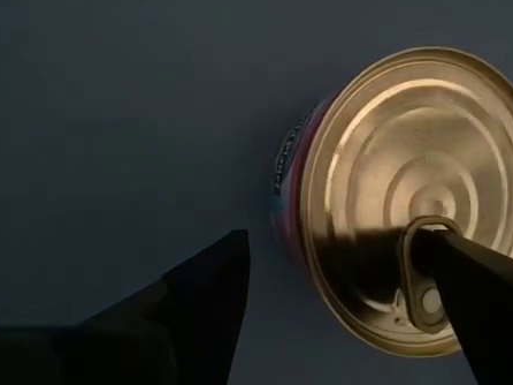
Hey, is the hand aimed at the gold-topped can at column 426, row 195 to within about 4.4 cm? Answer yes or no.
Answer: yes
